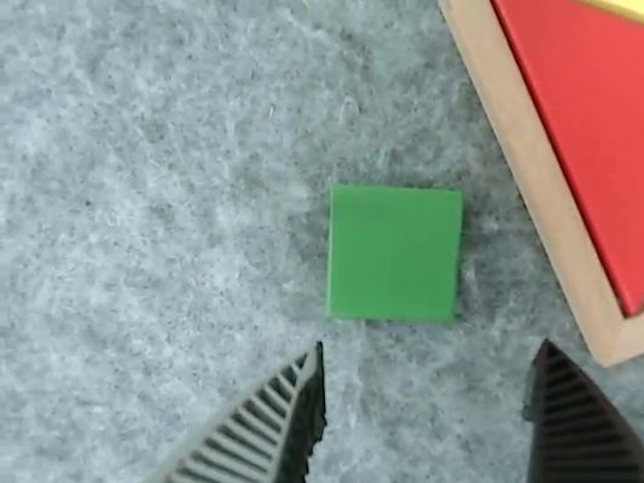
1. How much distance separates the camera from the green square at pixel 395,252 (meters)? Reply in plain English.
From the viewpoint of this photo, the green square at pixel 395,252 is 0.135 meters away.
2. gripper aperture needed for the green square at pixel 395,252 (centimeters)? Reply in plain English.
The width across the green square at pixel 395,252 works out to 3.2 centimeters.
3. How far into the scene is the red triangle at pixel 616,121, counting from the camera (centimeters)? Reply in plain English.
Looking through the camera, the red triangle at pixel 616,121 is about 13.0 centimeters away.
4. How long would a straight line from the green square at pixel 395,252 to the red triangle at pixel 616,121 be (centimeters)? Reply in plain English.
The real-world distance between the green square at pixel 395,252 and the red triangle at pixel 616,121 is approximately 6.1 centimeters.
